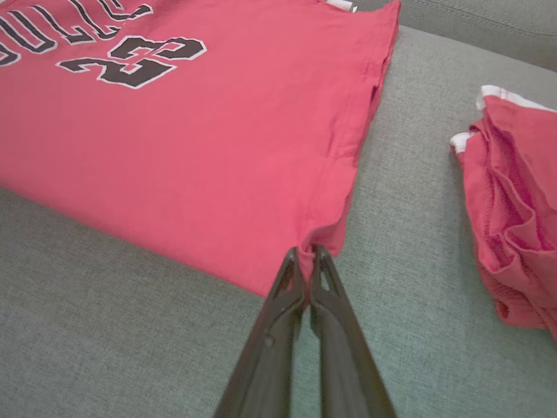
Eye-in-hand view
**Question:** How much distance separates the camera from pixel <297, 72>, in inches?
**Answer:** 9.4 inches.

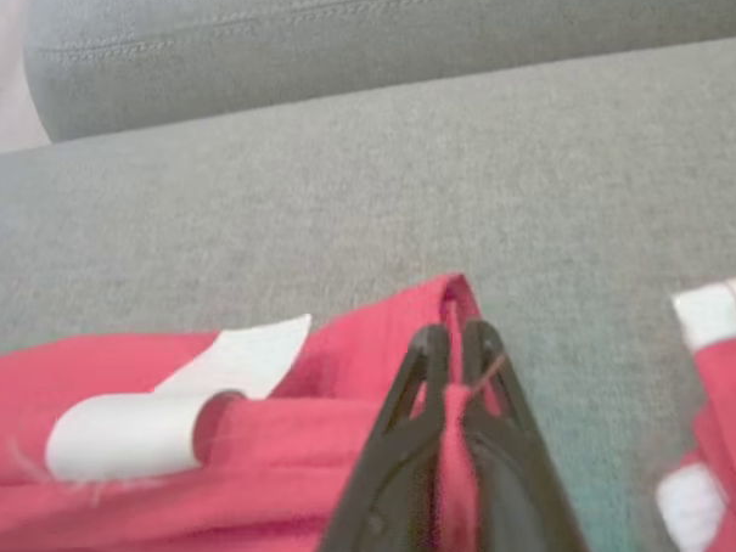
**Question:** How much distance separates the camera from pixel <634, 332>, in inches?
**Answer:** 6.0 inches.

